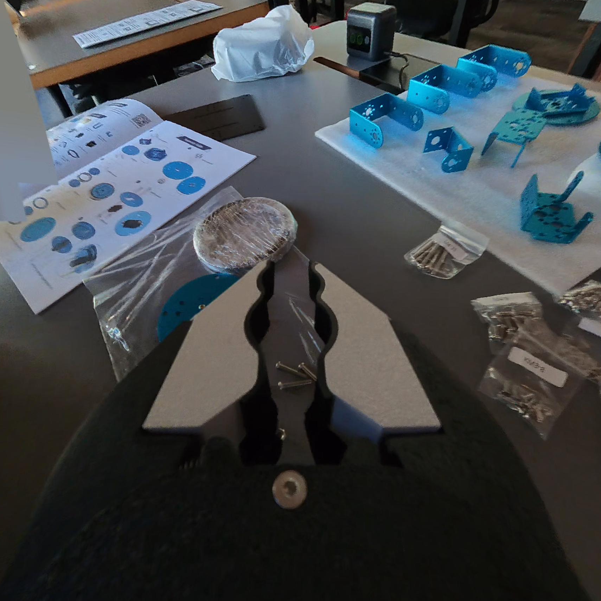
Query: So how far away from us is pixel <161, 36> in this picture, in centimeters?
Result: 76.9 centimeters.
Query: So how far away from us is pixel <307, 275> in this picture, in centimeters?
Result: 23.9 centimeters.
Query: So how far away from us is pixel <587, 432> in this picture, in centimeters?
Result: 15.6 centimeters.
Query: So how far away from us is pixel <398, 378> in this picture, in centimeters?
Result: 7.6 centimeters.
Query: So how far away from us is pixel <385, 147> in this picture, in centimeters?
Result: 32.1 centimeters.
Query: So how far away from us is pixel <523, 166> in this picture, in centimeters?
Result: 27.5 centimeters.
